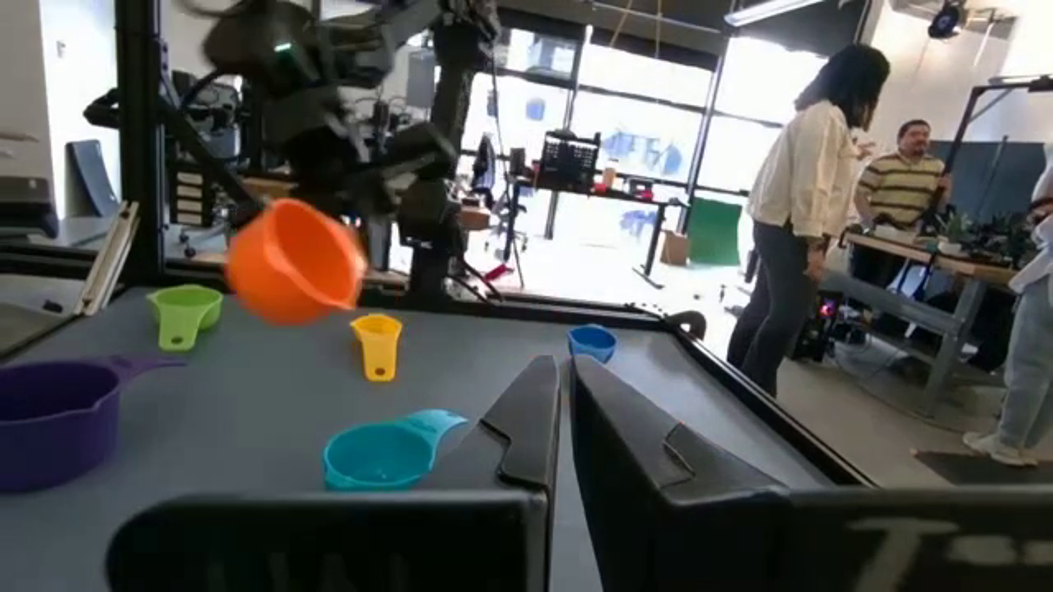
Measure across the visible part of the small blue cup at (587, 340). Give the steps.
Actual size ≈ 5.8 cm
Edge pixels: (567, 335), (613, 348)
Size in the image = sqrt((613 - 567)^2 + (348 - 335)^2) = 48 px
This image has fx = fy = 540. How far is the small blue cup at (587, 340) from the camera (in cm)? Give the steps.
Distance = focal length * actual size / size in the image = 540 * 5.8 / 48 = 65.2 cm
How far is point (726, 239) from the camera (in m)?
4.774
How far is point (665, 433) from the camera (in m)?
0.073
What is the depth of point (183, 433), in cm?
40.8
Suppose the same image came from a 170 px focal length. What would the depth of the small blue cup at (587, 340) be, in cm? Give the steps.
Distance = focal length * actual size / size in the image = 170 * 5.8 / 48 = 20.5 cm
